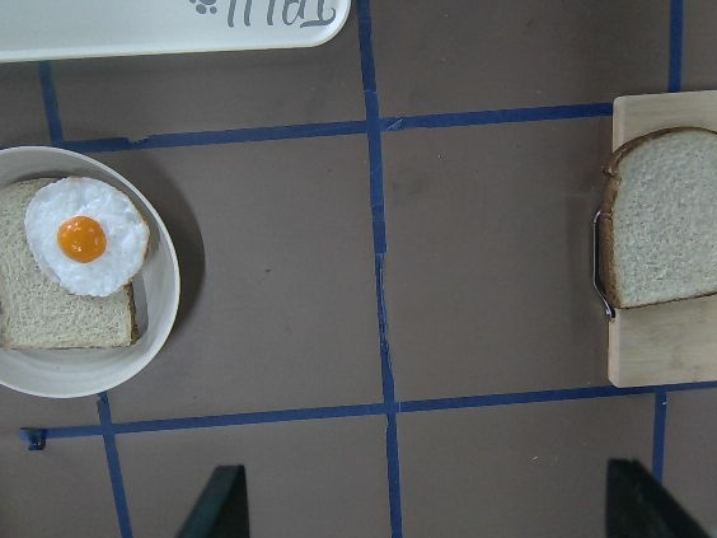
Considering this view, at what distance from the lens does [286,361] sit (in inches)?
19.85

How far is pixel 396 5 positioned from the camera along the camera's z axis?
0.441m

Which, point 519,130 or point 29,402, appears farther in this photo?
point 29,402

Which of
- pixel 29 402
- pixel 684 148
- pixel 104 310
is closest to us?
pixel 684 148

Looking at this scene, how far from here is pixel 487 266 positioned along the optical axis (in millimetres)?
485

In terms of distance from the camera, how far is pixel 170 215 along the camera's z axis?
478 millimetres

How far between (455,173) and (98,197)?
0.274 metres

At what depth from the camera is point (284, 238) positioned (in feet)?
1.577

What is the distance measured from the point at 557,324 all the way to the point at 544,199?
10.8 cm

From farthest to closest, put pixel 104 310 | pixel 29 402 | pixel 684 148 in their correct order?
pixel 29 402
pixel 104 310
pixel 684 148

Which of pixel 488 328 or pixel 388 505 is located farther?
pixel 388 505

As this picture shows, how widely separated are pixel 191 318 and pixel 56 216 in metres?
0.128

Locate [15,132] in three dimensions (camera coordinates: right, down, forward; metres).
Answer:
(-0.265, -0.105, 0.465)

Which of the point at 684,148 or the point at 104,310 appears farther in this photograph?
the point at 104,310

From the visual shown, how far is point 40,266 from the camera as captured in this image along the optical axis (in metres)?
0.465

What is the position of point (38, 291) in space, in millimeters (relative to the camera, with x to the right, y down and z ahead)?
(-251, 18, 473)

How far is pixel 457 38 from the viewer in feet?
1.461

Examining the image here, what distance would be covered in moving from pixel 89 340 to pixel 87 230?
0.091m

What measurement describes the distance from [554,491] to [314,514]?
0.715 ft

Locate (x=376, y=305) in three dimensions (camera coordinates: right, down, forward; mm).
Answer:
(15, 31, 493)

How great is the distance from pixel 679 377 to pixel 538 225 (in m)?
0.177

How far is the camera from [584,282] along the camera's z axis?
1.603 feet

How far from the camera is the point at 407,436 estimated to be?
0.519 meters
